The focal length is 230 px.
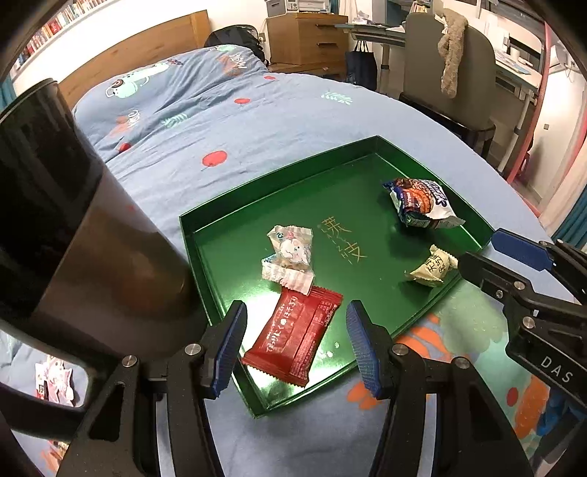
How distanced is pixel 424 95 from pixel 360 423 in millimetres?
1049

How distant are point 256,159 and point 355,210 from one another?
172mm

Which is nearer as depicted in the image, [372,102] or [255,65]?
[372,102]

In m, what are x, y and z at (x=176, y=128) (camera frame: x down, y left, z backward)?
(-0.302, 0.301, -0.458)

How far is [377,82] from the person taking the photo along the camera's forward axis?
1.308 meters

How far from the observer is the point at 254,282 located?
213 millimetres

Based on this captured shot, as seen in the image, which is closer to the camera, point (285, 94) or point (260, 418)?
point (260, 418)

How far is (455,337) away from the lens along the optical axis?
0.154 m

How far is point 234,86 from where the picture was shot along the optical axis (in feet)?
2.013

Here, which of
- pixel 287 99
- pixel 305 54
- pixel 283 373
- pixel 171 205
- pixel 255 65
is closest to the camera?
pixel 283 373

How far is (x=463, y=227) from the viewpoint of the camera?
8.90 inches

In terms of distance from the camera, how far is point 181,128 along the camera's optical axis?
0.455 m

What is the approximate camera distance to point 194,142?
39.2 centimetres

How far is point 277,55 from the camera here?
4.123 ft

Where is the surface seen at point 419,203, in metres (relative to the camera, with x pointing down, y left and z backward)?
(-0.043, -0.124, -0.196)

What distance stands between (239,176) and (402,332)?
27.7 cm

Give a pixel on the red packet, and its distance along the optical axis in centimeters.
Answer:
(293, 337), 17.0 centimeters

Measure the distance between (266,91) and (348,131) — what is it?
359 millimetres
